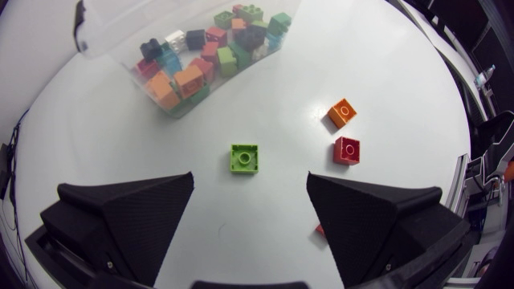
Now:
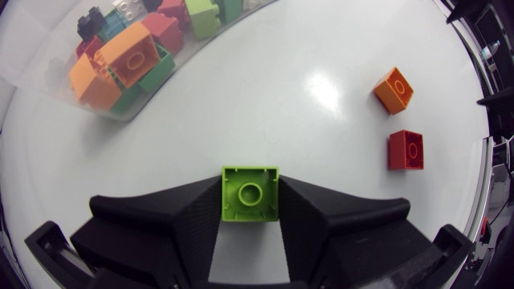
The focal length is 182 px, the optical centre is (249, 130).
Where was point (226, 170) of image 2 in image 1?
[233, 146]
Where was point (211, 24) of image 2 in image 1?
[231, 68]
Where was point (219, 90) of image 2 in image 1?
[233, 107]
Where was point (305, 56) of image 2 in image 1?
[284, 91]
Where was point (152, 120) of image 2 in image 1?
[193, 119]
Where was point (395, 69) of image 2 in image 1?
[343, 99]
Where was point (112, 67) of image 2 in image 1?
[181, 87]
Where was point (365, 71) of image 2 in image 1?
[325, 101]
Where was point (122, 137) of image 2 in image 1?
[171, 126]
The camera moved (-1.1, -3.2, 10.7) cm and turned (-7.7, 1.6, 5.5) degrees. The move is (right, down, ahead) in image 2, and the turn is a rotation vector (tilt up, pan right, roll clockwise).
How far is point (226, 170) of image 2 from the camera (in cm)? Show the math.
Same point in image 1: (233, 146)
Lens distortion: small
Without the rotation = (233, 146) rotated by (7.7, -1.6, -5.5) degrees = (228, 123)
Disparity in y = 123 - 170 = -47 px
Pixels from centre = 123 - 130 = -7 px
Depth = (focal length · move down - pixels from centre · move ahead) / disparity = (182 · (-3.2) - (-7) · 10.7) / (-47) = (-582.4 - (-74.9)) / (-47) = -507.5 / (-47) = 10.8 cm
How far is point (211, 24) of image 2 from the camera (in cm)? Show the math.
Same point in image 1: (231, 68)
Lens distortion: too large to triangulate
Depth by eye ≈ 12.2 cm
